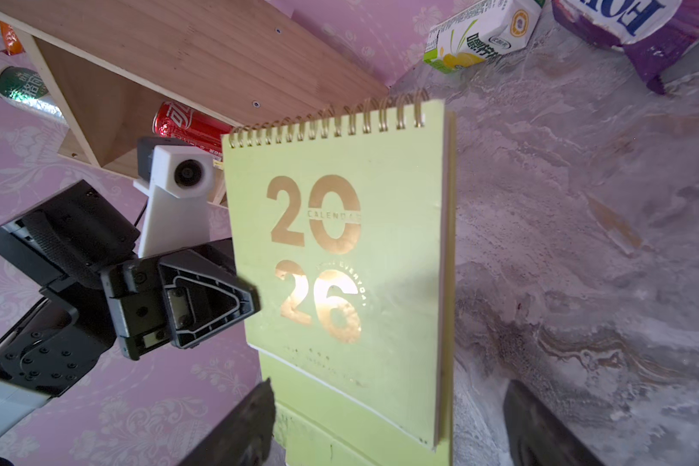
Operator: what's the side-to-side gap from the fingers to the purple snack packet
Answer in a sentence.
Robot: Laterally, the purple snack packet lies away from the gripper tips by 0.174 m right.
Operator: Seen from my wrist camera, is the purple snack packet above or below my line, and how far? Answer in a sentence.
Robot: Seen from the wrist camera, the purple snack packet sits off the gripper axis vertically, at 0.121 m up.
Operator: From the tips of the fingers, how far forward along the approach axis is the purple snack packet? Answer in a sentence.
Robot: Along where the gripper points, the separation between its tips and the purple snack packet is 0.170 m.
